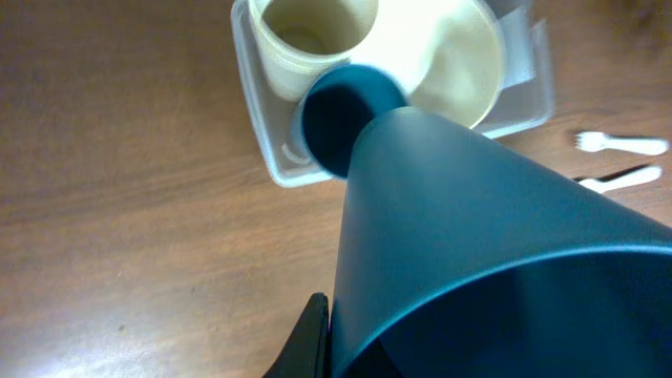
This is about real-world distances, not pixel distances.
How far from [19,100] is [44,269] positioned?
19.1cm

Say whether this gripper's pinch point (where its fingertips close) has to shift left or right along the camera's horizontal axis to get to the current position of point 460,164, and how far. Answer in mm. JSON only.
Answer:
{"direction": "right", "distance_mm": 37}

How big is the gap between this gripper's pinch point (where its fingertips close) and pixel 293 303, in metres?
0.364

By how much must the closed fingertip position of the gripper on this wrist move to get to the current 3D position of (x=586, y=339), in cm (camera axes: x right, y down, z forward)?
(8.5, 1.7, 1.8)

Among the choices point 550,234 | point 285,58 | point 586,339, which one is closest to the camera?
point 550,234

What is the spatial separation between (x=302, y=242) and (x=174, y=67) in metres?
0.259

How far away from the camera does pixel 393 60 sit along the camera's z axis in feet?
1.346

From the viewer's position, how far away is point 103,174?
391 mm

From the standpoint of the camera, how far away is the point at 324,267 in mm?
441

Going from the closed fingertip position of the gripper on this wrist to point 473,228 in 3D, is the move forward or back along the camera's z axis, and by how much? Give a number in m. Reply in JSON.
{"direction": "back", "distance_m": 0.025}

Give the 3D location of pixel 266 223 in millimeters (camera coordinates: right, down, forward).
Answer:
(-88, 42, 425)

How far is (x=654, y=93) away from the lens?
512mm

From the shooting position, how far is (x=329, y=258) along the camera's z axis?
0.441m

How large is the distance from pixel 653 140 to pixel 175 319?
0.727 meters

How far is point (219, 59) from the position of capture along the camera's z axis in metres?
0.406

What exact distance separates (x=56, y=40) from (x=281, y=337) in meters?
0.435

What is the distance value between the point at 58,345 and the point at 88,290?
0.238ft

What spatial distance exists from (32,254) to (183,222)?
16.7 centimetres

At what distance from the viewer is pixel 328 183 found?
436 millimetres

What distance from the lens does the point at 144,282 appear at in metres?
0.405

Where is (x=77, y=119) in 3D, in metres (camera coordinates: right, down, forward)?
(-0.295, -0.080, 0.383)

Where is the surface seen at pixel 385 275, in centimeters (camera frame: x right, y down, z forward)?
(1.1, 1.9, 7.4)

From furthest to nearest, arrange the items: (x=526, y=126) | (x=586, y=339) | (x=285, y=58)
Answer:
(x=526, y=126), (x=285, y=58), (x=586, y=339)

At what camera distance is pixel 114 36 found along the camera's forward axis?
1.265ft

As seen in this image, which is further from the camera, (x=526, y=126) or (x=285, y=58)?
(x=526, y=126)

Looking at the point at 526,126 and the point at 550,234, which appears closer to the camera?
the point at 550,234
